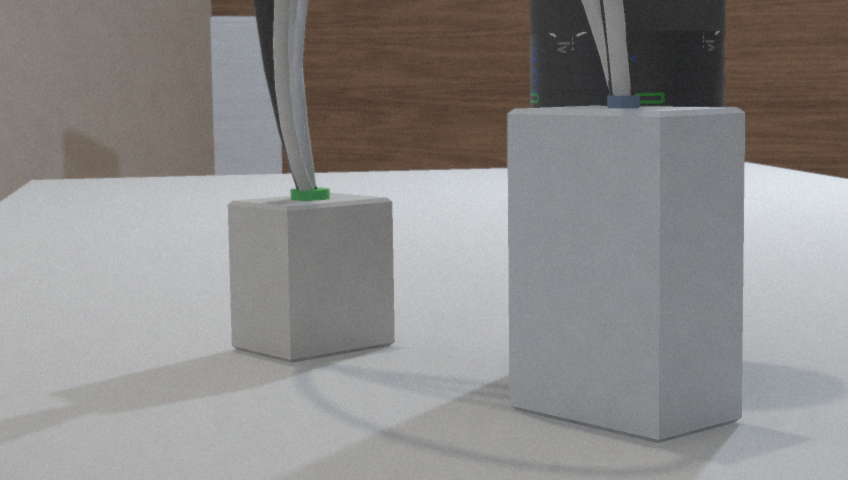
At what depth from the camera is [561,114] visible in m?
0.576

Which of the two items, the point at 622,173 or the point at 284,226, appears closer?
the point at 622,173

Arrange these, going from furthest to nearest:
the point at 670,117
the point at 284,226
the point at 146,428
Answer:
the point at 284,226 > the point at 146,428 > the point at 670,117

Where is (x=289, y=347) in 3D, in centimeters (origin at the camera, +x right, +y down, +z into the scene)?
(-6.5, 5.2, 71.4)

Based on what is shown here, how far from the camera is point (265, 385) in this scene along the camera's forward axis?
0.666 m

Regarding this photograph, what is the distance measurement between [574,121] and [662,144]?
0.142 feet

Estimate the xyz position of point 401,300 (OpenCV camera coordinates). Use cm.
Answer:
(-1.4, 3.7, 90.4)

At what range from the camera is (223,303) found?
2.958 ft

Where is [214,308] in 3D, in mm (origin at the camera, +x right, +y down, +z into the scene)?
(-125, 41, 883)

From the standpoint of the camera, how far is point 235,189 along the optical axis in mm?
1759

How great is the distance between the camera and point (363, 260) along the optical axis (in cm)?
73.9

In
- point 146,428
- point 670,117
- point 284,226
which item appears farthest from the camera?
point 284,226

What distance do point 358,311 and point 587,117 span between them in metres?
0.215

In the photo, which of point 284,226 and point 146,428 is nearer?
point 146,428

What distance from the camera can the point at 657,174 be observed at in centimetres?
54.2

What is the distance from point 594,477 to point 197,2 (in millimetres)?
3789

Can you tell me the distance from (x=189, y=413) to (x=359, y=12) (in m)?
3.525

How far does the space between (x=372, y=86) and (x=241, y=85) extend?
3.586 feet

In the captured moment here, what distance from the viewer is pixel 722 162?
0.564 m

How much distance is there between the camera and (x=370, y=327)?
0.745 meters

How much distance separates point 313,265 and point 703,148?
0.232 meters

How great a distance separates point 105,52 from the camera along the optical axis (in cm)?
374.1
